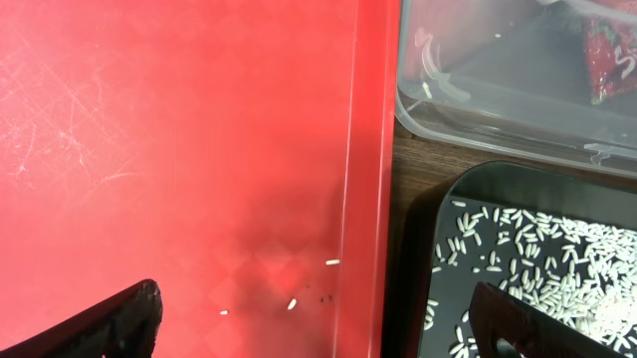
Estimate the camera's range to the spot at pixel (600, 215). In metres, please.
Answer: Around 0.154 m.
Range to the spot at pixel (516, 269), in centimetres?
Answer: Looks like 15.4 cm.
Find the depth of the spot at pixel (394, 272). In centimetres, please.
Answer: 14.7 cm, roughly.
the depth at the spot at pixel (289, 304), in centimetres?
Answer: Roughly 13.8 cm from the viewpoint.
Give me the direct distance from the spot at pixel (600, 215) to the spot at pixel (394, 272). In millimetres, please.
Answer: Straight line: 104 mm.
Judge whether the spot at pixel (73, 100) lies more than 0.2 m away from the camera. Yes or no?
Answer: No
